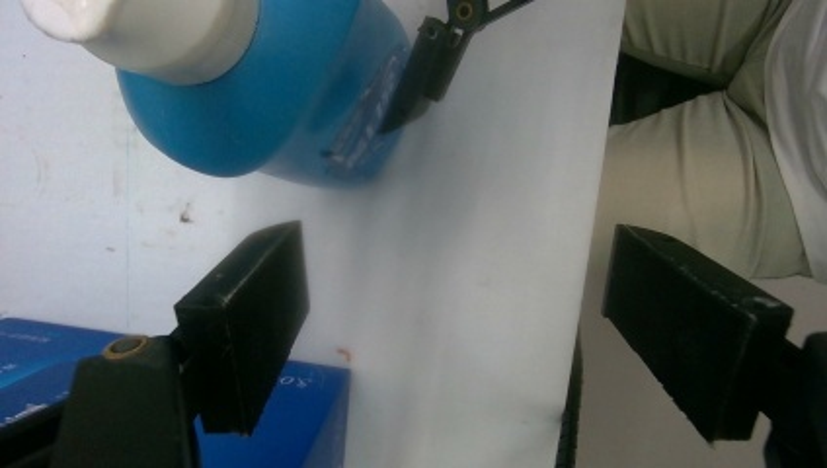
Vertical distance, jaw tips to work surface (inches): 5.9
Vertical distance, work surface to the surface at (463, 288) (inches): 0.0
